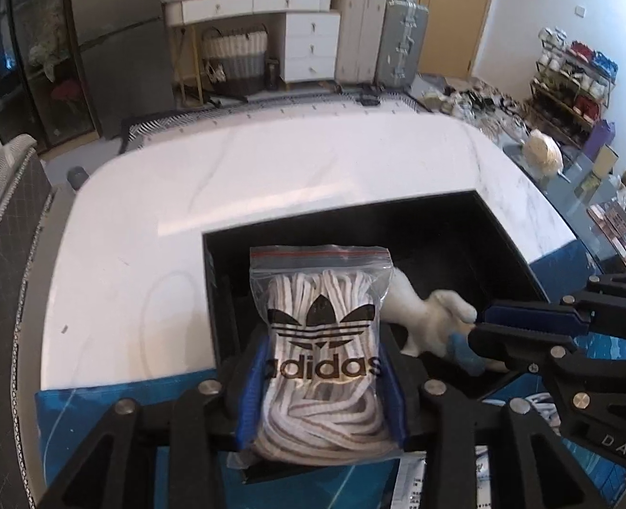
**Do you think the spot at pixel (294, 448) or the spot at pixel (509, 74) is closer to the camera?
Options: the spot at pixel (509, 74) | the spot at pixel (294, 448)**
the spot at pixel (294, 448)

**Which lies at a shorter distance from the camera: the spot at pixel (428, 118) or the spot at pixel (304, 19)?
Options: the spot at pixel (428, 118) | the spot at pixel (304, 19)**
the spot at pixel (428, 118)

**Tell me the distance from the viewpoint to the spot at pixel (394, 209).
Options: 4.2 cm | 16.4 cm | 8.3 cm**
16.4 cm

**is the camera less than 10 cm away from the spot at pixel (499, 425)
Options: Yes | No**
Yes

